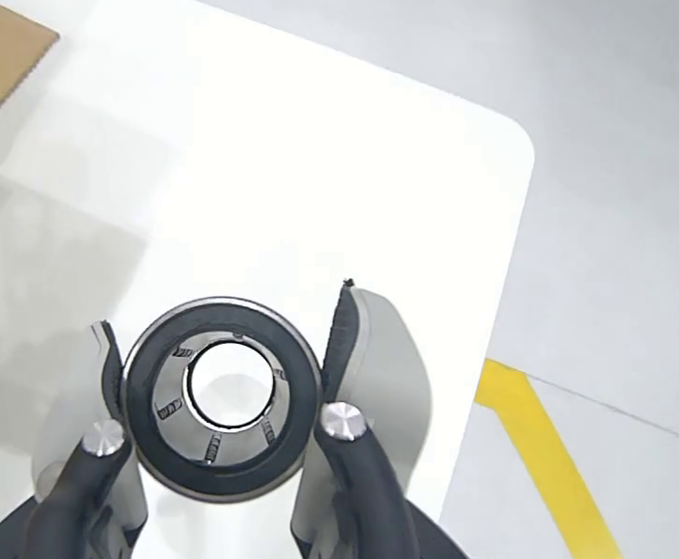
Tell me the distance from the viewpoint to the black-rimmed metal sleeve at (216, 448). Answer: 3.8 inches
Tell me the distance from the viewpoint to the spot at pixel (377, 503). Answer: 2.9 inches
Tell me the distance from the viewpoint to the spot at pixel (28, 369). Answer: 9.4 inches
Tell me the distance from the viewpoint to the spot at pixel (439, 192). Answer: 13.6 inches
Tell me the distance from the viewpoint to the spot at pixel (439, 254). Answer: 13.1 inches
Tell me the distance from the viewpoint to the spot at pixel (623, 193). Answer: 48.4 inches
